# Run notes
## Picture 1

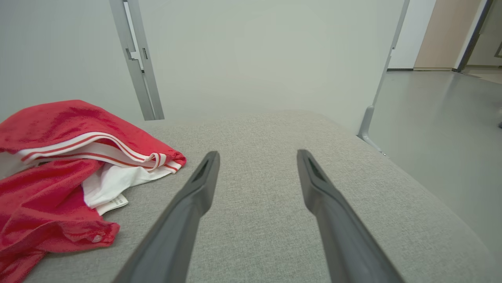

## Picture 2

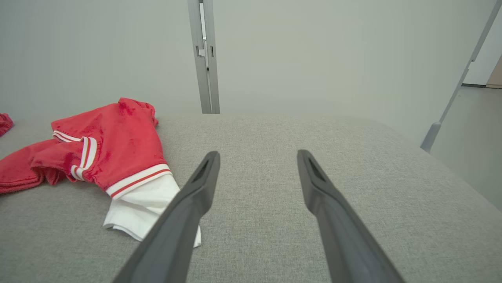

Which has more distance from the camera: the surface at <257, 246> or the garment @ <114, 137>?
The garment @ <114, 137>
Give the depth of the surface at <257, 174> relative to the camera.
Approx. 28.9 centimetres
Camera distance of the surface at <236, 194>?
Approx. 25.6 centimetres
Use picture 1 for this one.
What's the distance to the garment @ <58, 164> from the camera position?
Approx. 22.8 centimetres
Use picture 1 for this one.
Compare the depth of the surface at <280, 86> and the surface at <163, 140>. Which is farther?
The surface at <280, 86>
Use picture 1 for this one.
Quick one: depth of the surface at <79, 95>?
Approx. 66.3 centimetres
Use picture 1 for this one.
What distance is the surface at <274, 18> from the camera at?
Approx. 67.3 centimetres
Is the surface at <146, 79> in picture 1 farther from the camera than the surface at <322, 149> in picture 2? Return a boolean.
True
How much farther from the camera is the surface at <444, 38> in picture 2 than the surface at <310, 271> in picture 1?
46.9 centimetres
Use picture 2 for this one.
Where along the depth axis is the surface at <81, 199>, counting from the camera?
Approx. 24.1 centimetres
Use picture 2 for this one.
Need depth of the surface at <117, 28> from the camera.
Approx. 66.3 centimetres
